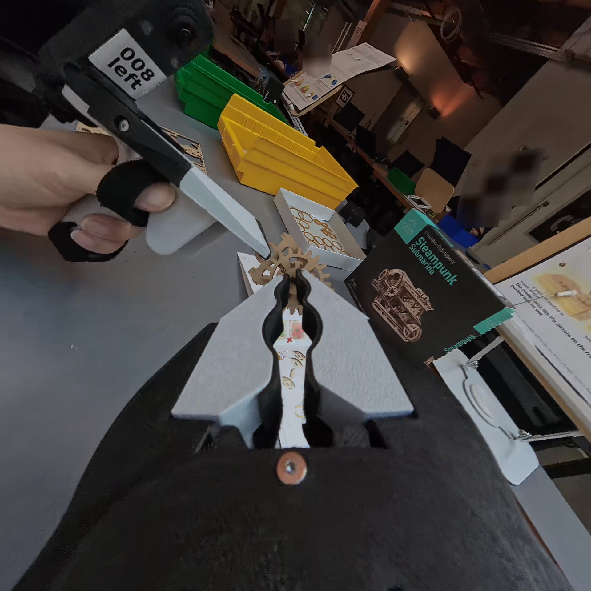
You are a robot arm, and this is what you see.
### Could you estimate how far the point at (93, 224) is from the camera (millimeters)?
~165 mm

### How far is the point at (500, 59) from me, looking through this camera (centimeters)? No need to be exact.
~408 cm

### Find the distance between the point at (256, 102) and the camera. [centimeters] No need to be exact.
~82 cm

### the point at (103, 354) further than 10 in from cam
nope

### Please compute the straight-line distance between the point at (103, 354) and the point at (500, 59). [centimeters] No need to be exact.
~656 cm

